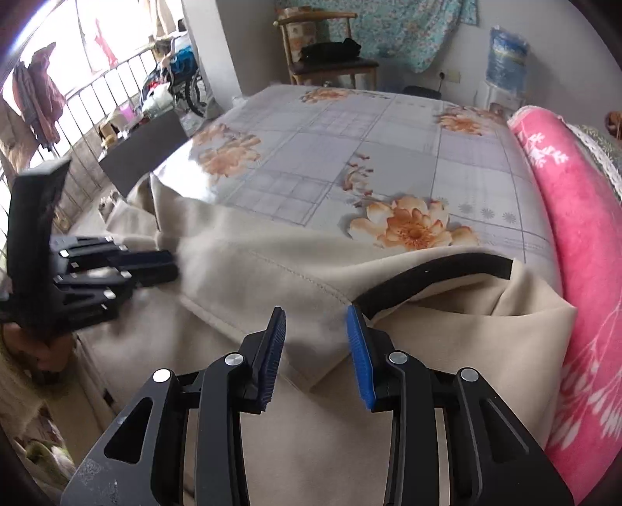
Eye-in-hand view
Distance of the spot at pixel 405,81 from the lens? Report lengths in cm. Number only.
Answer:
119.7
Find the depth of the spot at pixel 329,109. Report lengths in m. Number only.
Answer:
0.364
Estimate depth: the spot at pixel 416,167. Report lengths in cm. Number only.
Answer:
24.3
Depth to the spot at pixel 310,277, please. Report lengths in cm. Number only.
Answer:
14.1
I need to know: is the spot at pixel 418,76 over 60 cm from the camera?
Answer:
yes
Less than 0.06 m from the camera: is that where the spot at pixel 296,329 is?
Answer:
no
